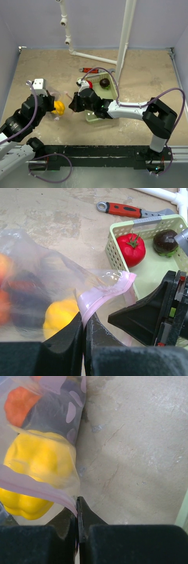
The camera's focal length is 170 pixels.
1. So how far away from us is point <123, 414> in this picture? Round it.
25cm
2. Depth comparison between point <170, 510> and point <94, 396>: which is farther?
point <94, 396>
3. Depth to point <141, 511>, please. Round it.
22cm
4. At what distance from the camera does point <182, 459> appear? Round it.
21cm
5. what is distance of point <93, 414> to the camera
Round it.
27cm
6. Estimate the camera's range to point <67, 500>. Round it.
12cm
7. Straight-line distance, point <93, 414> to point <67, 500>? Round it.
19cm
